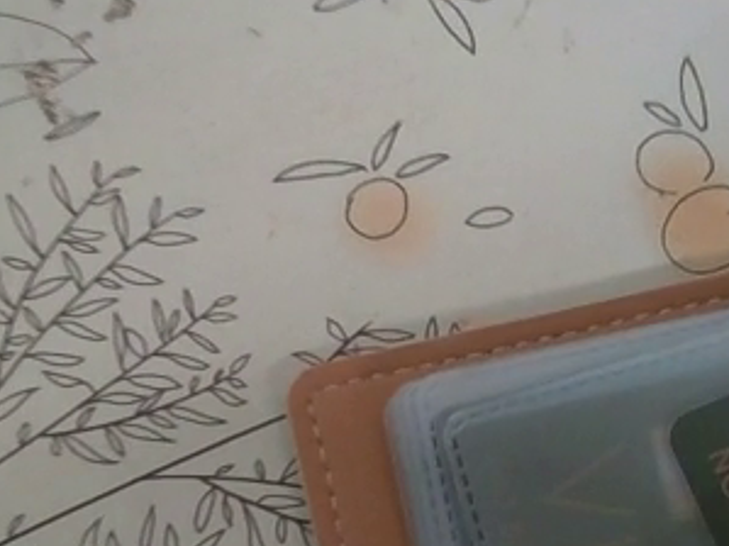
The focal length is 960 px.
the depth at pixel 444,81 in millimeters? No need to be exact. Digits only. 133
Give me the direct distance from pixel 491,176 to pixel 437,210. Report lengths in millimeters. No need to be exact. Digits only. 8
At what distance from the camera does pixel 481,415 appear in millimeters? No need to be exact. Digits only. 112
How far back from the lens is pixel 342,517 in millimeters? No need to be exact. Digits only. 120
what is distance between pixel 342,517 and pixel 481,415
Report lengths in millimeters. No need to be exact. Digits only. 23
